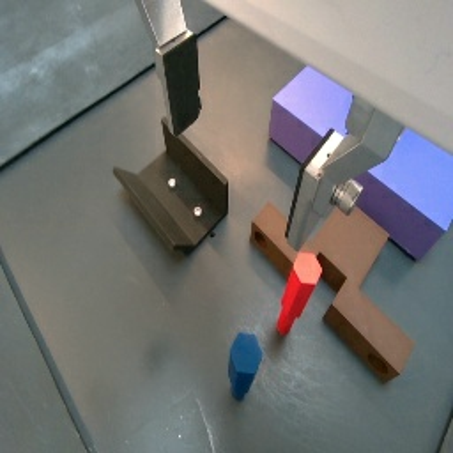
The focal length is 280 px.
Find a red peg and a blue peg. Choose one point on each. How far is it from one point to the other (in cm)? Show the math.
Red peg: pixel (298, 292), depth ~ 22.0 cm
Blue peg: pixel (246, 363), depth ~ 18.5 cm
Gap across the image ~ 5.3 cm
Depth gap = 22.0 - 18.5 = 3.5 cm
Distance = sqrt(gap across the image**2 + depth gap**2) = sqrt(5.3**2 + 3.5**2) = 6.4 cm
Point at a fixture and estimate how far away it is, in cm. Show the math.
Pixel: (177, 195)
Edge pixels: (151, 163), (212, 229)
Size in pixels = sqrt((212 - 151)**2 + (229 - 163)**2) = 90 px
True size ~ 11.9 cm
Depth = focal length * true size / size in pixels = 280 * 11.9 / 90 = 37.0 cm
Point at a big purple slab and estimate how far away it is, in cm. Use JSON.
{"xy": [416, 186], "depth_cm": 30.7}
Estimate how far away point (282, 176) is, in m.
0.39
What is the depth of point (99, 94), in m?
0.45
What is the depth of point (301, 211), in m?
0.12
